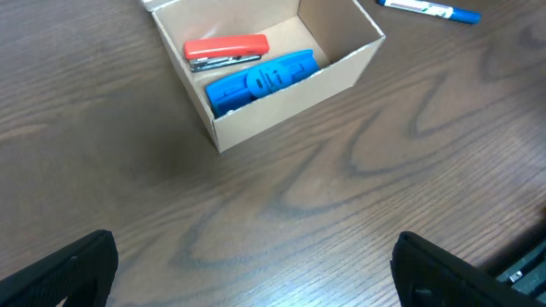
- Does the box seen at (300, 7) have to be shifted right or left in the frame to come in line with the gripper?
- left
- The blue eraser seen at (271, 76) remains still. In the picture, must the box seen at (300, 7) travel down or up to get to it?
- down
- To line up with the gripper, should the blue eraser seen at (271, 76) travel right or left across the picture?
- left
- Would the gripper's fingertips be short of the box seen at (300, 7) after a 0.7 m push forward? Yes or no?
- no
- If the gripper travels 0.6 m the way it's pointing, do its fingertips stop short of the point level with the blue eraser seen at (271, 76)? Yes or no?
- no
